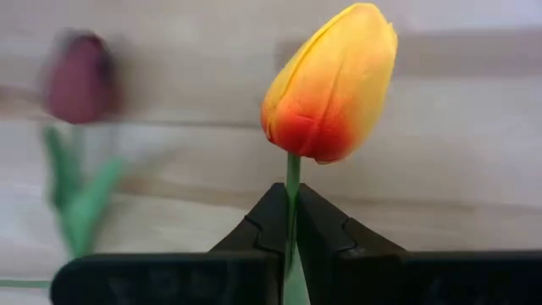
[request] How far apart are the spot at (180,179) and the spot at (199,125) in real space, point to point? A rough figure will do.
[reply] 0.03 m
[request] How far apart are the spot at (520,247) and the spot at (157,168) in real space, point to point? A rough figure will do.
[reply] 0.19 m
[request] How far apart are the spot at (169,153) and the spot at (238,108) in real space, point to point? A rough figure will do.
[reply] 0.05 m
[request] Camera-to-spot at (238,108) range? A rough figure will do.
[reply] 0.14 m
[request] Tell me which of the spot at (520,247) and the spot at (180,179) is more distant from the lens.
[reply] The spot at (180,179)
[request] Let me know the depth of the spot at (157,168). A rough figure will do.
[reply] 0.16 m
